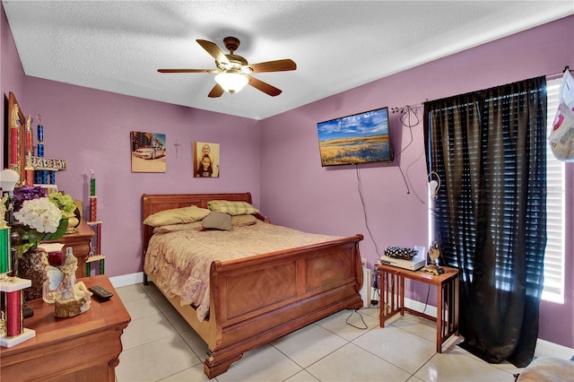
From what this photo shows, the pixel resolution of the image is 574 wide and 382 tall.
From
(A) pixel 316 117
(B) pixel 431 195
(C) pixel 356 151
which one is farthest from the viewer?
(A) pixel 316 117

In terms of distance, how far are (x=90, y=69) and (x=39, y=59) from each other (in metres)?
0.40

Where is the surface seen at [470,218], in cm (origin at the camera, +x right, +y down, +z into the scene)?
(160, 24, 248)

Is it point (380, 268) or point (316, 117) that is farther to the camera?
point (316, 117)

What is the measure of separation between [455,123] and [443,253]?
1194mm

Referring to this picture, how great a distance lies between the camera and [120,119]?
3.70m

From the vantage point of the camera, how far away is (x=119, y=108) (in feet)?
12.1

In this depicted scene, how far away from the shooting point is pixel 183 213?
3.77 meters

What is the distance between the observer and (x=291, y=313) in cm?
248

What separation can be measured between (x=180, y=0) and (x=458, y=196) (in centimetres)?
267

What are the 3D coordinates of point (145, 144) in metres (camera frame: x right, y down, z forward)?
(-1.92, -0.63, 3.86)

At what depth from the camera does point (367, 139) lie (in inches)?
127

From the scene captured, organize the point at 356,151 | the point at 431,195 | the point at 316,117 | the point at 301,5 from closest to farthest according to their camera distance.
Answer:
the point at 301,5
the point at 431,195
the point at 356,151
the point at 316,117

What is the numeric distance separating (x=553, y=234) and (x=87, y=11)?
3794 millimetres

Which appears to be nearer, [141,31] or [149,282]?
[141,31]

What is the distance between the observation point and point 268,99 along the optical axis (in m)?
3.99

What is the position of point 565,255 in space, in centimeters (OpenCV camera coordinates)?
(205, 47, 210)

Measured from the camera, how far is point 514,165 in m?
2.25

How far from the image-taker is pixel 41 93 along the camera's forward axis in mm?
3188

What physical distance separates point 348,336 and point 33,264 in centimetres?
230

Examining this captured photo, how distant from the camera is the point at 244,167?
16.1ft

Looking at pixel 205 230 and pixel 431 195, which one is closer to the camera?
pixel 431 195

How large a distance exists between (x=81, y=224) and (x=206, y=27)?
2.18 meters
